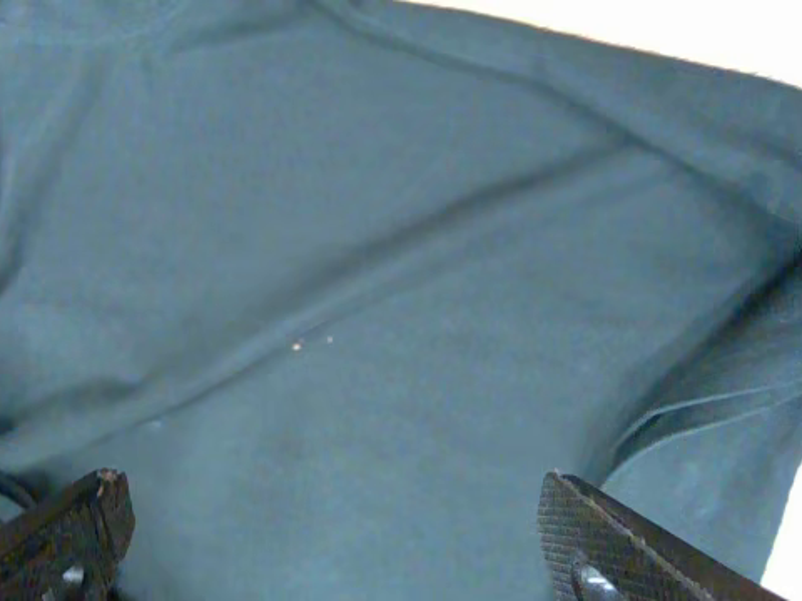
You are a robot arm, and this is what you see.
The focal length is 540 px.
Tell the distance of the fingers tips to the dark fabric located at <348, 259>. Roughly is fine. 0.19 m
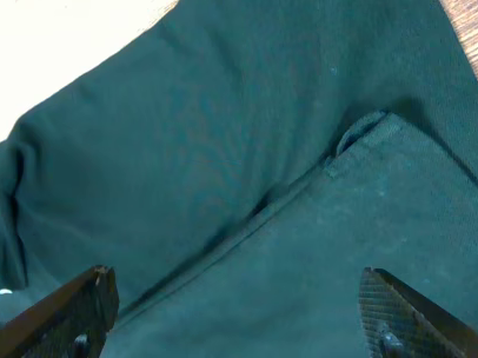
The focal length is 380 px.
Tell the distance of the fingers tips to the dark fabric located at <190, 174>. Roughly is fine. 0.18 m
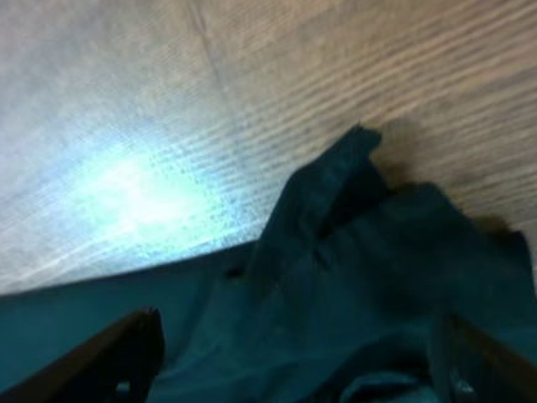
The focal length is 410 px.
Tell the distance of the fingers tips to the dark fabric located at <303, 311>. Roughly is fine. 0.05 m
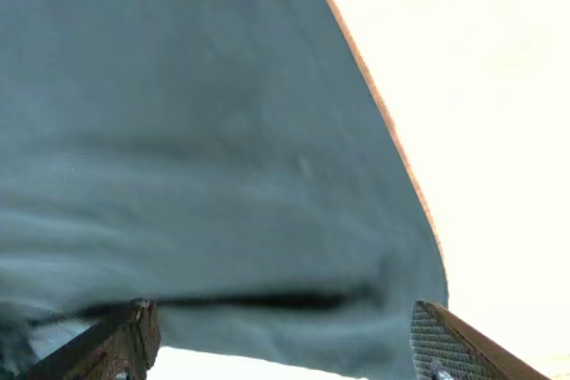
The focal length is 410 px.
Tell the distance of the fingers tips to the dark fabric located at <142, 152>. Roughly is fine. 0.18 m
